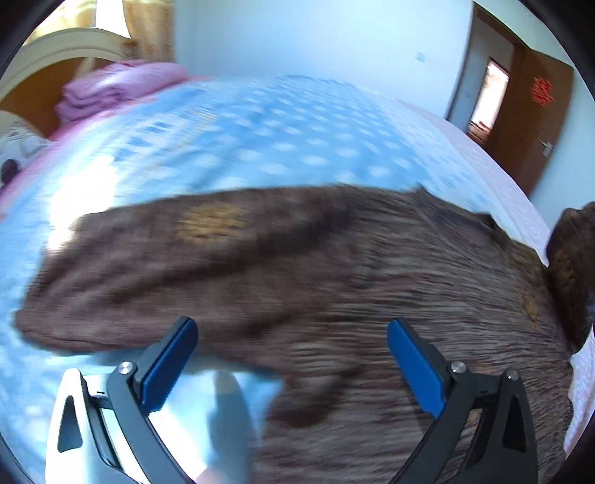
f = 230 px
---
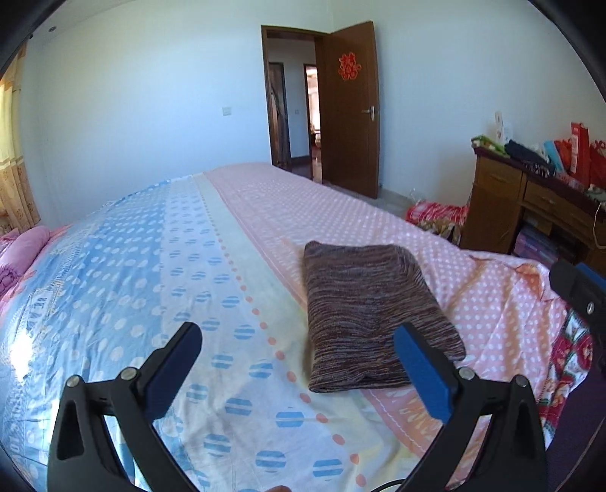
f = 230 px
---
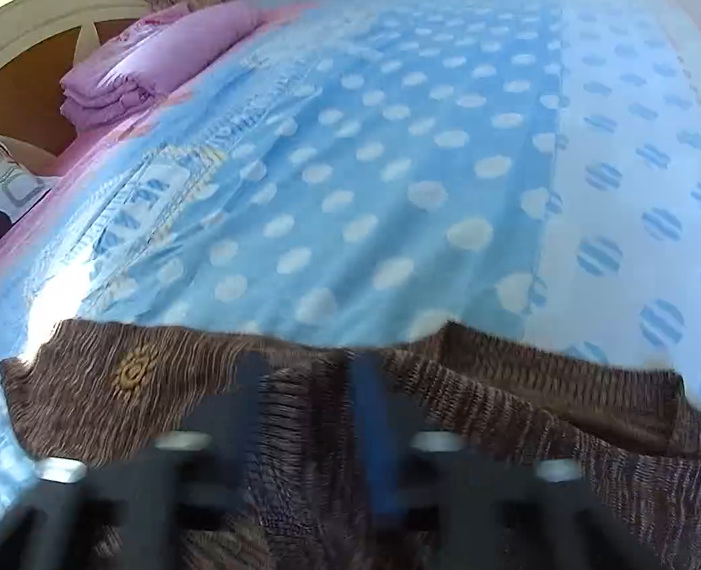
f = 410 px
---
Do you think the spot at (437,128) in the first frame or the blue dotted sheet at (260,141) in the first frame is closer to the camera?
blue dotted sheet at (260,141) in the first frame
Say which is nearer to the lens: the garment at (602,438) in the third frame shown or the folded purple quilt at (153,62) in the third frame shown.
garment
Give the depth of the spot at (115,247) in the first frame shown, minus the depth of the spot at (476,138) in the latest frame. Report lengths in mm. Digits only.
-170
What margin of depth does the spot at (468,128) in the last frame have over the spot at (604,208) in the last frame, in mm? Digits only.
107
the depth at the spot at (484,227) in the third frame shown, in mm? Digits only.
256
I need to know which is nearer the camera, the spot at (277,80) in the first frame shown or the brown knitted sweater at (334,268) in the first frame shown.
brown knitted sweater at (334,268) in the first frame shown
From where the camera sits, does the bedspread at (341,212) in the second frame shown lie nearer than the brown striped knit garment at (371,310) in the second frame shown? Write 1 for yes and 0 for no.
0
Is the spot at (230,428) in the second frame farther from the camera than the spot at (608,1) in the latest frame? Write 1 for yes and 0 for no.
0
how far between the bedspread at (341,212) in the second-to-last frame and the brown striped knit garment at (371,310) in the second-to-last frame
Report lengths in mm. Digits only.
418
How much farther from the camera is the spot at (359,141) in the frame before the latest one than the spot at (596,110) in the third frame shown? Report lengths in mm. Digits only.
1906
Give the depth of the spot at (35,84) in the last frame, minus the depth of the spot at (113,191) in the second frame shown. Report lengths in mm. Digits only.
-777
